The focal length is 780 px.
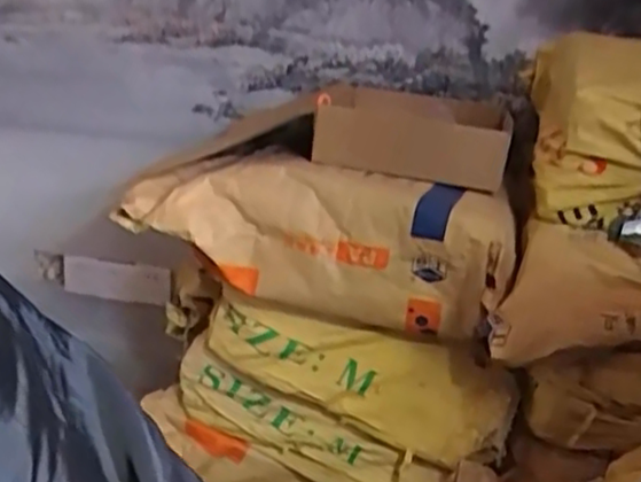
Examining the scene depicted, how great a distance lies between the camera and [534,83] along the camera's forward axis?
1.415 metres

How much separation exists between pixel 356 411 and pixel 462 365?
0.163 meters

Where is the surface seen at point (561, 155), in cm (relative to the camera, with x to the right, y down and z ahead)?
(31.7, -11.2, 102.7)

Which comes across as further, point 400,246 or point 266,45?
point 266,45

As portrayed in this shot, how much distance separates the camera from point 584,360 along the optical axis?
1.008m

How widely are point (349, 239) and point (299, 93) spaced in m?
0.587

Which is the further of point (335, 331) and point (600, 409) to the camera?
point (335, 331)

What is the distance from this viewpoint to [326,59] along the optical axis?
1544 millimetres

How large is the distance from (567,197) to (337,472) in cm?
51.8

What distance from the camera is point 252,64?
1.592m

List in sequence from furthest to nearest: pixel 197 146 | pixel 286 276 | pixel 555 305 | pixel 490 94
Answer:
pixel 197 146
pixel 490 94
pixel 286 276
pixel 555 305

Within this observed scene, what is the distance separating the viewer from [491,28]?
144.5 centimetres

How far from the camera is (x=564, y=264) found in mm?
1004

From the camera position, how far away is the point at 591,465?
1064mm

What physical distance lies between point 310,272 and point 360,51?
0.598 metres

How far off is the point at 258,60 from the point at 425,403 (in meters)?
0.824

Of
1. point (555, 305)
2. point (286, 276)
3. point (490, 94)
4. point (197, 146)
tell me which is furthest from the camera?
point (197, 146)

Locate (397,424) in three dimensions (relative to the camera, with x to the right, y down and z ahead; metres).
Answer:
(0.106, 0.253, 1.082)

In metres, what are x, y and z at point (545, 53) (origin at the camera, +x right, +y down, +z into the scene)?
(0.409, -0.342, 1.420)

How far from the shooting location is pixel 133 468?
0.909 ft

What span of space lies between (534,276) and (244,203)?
15.75 inches

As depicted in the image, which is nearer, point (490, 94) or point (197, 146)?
point (490, 94)

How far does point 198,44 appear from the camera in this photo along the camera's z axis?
5.291ft
